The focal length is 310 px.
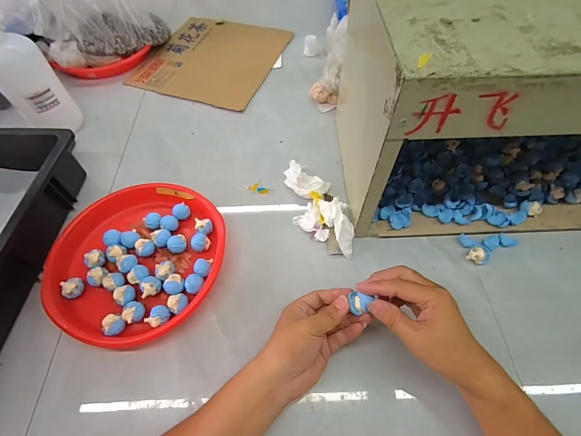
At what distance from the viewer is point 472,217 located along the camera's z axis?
1.605 ft

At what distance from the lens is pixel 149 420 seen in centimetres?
37.2

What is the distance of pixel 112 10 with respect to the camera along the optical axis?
73.6 centimetres

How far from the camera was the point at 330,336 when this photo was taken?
38.9 cm

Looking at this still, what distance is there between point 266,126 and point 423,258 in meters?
0.391

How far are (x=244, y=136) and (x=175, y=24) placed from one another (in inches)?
19.33

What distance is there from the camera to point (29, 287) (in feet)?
1.486

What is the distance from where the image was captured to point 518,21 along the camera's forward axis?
0.311 metres

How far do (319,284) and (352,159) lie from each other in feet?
0.837

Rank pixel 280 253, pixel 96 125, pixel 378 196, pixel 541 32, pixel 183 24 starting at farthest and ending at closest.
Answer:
pixel 183 24, pixel 96 125, pixel 280 253, pixel 378 196, pixel 541 32

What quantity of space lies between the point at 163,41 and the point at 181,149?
1.190 feet

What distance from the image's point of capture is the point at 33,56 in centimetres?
53.5

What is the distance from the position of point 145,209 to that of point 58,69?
449 mm

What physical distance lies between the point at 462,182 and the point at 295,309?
0.352 meters

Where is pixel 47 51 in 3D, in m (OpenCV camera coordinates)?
(-0.538, -0.369, 0.690)

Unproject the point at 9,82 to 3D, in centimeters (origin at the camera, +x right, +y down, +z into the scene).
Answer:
(-47.2, -22.6, 52.2)

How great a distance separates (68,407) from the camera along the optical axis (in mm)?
382

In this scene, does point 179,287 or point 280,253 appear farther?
point 280,253

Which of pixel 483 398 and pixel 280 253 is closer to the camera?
pixel 483 398

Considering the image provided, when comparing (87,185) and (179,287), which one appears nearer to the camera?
(179,287)

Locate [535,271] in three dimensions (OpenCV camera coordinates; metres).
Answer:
(0.368, 0.080, 0.467)

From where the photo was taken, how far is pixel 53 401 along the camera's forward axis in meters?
0.387

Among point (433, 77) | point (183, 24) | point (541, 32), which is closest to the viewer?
point (433, 77)
